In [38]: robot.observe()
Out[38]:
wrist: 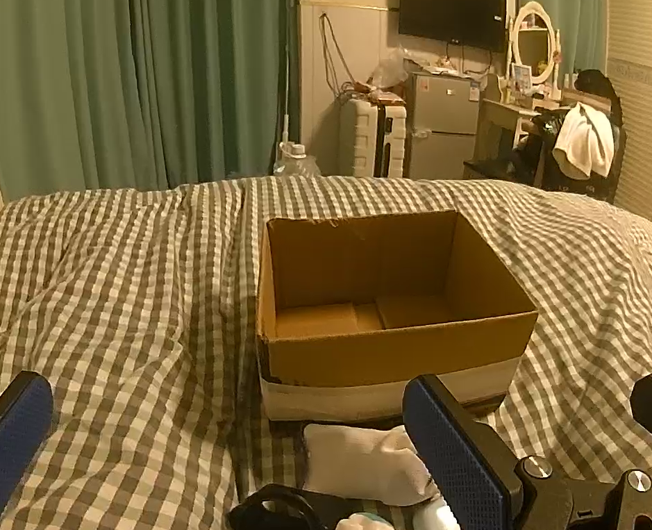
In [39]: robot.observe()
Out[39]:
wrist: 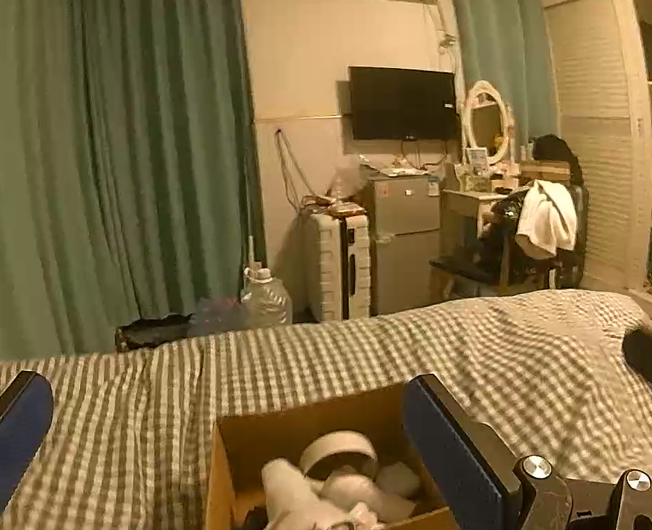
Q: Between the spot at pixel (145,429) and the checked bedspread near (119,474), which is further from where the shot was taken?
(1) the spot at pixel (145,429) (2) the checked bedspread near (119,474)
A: 1
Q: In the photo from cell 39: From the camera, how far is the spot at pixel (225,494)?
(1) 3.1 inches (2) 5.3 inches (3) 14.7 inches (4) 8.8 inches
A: 3
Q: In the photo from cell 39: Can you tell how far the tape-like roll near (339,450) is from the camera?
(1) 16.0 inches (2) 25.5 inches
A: 1
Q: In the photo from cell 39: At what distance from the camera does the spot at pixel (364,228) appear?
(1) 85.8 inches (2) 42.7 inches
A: 1
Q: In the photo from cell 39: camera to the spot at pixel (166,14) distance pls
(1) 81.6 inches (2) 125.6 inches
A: 1
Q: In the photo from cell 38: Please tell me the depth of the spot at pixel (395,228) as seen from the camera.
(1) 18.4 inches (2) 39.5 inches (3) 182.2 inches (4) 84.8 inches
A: 1
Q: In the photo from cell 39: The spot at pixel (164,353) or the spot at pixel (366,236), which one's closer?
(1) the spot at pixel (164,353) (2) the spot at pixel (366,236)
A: 1
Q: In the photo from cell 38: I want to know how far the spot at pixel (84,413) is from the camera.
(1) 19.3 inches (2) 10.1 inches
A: 2
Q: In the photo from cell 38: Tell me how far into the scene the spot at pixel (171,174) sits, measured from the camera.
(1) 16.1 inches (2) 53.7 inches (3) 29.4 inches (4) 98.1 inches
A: 4
